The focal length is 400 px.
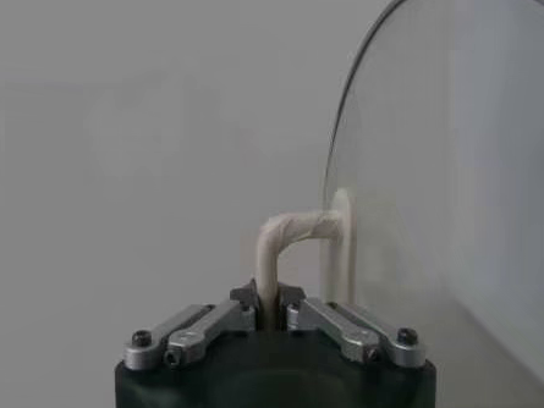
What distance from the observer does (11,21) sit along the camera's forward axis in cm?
52.7

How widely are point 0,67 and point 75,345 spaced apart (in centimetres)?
42.6

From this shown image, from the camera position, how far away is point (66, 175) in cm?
56.8

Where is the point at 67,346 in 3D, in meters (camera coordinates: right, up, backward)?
(-0.319, -0.222, -0.603)

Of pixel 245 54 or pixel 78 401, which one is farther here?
pixel 78 401

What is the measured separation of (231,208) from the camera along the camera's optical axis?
22.88 inches

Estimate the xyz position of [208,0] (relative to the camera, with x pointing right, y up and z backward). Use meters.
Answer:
(-0.089, 0.281, -0.545)

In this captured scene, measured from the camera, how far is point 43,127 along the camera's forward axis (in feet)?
1.824

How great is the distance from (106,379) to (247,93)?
0.485m

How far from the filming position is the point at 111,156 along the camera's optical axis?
0.566 meters

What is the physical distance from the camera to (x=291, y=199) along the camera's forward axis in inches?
22.93

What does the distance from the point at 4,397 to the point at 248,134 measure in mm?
570

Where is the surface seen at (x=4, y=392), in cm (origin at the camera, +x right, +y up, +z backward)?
(-42.9, -30.2, -61.0)

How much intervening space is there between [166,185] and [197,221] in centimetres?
6.9

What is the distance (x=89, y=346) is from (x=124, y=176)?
271 millimetres

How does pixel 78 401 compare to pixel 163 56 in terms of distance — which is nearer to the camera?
pixel 163 56

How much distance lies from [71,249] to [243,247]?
0.852 ft

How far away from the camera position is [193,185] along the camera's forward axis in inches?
22.65

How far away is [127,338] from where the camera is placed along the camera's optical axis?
60.2 cm

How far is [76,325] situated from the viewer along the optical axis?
23.58 inches
